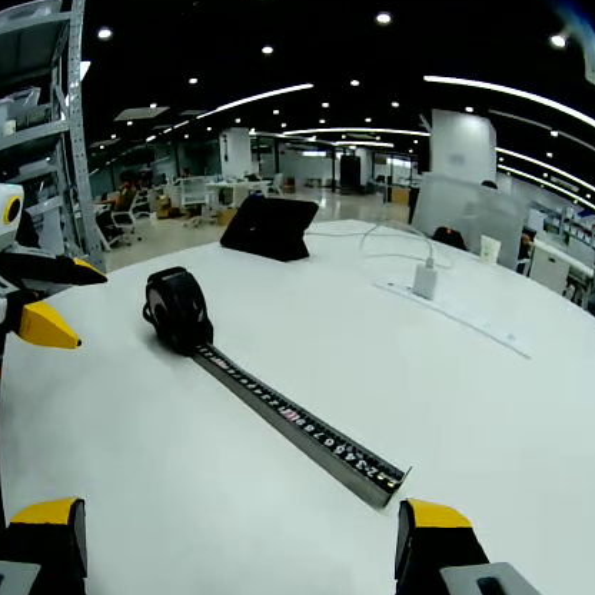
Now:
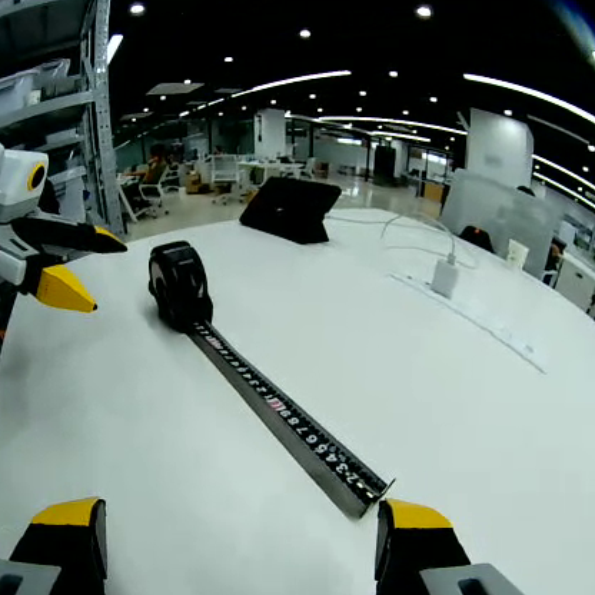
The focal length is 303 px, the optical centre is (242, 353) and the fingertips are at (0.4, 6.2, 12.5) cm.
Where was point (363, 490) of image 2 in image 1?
[383, 481]
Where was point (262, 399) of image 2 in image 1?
[276, 412]
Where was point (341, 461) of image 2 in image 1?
[359, 458]
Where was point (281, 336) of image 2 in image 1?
[281, 351]
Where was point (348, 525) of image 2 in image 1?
[373, 515]
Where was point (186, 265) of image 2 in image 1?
[186, 289]
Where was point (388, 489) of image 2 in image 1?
[406, 478]
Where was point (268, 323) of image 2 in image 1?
[267, 340]
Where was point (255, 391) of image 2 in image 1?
[267, 405]
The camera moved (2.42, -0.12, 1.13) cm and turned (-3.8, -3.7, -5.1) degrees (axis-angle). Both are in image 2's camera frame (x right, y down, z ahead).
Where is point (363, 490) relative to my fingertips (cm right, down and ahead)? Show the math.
Same point in image 1: (383, 481)
Lens distortion: too large to triangulate
Depth: about 15.9 cm
Right of the camera: about 7.3 cm
Down from the camera: about 8.2 cm
Offset = (right, down, depth) - fingertips = (7.3, 8.2, 15.9) - (0.4, 6.2, 12.5) = (6.9, 2.0, 3.4) cm
Would closing now pinch that exact spot? no
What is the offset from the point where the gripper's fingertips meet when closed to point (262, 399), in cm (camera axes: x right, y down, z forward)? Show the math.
Same point in image 1: (276, 412)
Lens distortion: small
Corrected for the turn = (276, 412) rotated by (3.8, 3.7, 5.1) degrees = (291, 395)
Parallax in x = 291 - 262 = 29 px
Pixels from centre = 291 - 242 = 49 px
Depth = (focal length * move right - pixels from centre * move ahead) / parallax = (303 * 2.42 - 49 * 1.13) / 29 = (733.26 - 55.37) / 29 = 677.89 / 29 = 23.4 cm
Right of the camera = (x - centre x) * depth / focal length = (262 - 242) * 23.4 / 303 = 1.5 cm
Down from the camera = (y - centre y) * depth / focal length = (399 - 353) * 23.4 / 303 = 3.6 cm
Offset = (right, down, depth) - fingertips = (1.5, 3.6, 23.4) - (0.4, 6.2, 12.5) = (1.1, -2.6, 10.9) cm
Would closing now pinch that exact spot? no
